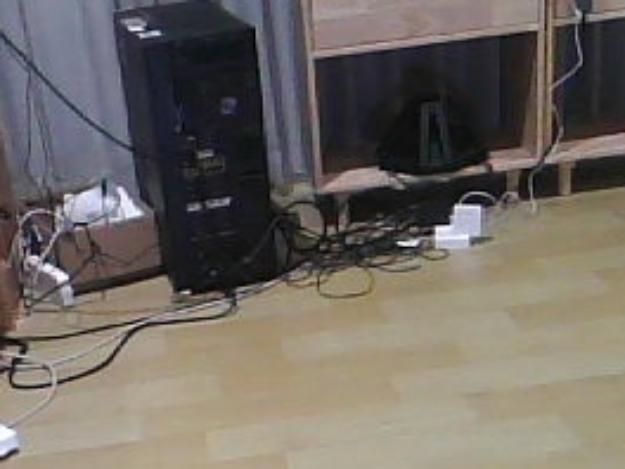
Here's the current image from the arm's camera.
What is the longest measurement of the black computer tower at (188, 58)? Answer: 0.69 m.
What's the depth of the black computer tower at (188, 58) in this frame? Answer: 2.55 m.
